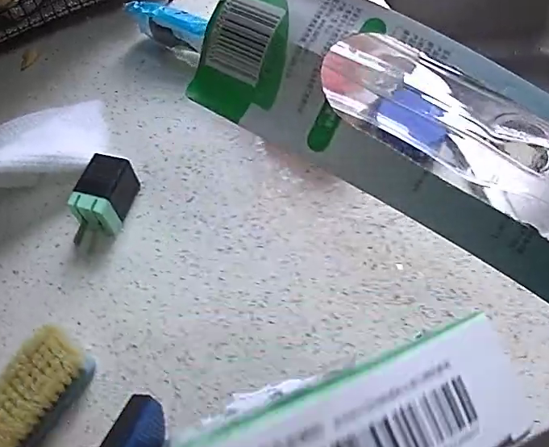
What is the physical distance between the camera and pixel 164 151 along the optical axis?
0.323 metres

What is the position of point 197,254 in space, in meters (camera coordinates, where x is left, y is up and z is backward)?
(0.045, -0.018, -0.283)

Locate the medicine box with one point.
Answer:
[356,440]

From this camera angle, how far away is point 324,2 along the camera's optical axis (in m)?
0.161

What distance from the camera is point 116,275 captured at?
0.280 meters

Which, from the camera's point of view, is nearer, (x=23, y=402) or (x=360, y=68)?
(x=360, y=68)

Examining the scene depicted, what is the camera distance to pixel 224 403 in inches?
9.38

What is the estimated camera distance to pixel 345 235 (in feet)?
0.922

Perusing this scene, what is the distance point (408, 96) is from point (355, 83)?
19 mm

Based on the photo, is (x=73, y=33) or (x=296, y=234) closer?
(x=296, y=234)

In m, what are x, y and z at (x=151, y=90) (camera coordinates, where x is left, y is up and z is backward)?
(0.091, 0.100, -0.352)

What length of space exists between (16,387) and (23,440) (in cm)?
3.0

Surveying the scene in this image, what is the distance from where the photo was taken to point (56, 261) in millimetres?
288

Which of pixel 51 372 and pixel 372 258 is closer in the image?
pixel 51 372

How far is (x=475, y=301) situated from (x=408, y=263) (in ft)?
0.142

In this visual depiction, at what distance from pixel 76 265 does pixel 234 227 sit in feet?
0.328

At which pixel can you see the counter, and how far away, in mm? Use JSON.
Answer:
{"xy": [259, 287], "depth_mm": 269}

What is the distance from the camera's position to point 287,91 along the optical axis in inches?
6.71

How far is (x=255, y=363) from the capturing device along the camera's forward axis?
0.248 m
